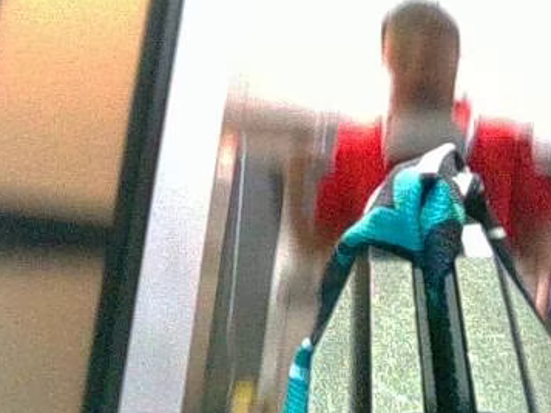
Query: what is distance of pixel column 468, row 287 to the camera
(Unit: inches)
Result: 3.1 inches.
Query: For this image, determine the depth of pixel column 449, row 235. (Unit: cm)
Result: 8.5 centimeters.
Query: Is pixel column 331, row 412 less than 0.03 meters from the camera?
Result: No.
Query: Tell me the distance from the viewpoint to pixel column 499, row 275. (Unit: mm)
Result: 79 millimeters.
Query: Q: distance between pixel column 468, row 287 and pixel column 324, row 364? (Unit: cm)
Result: 2.0 centimeters.
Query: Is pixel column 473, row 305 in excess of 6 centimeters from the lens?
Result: Yes.
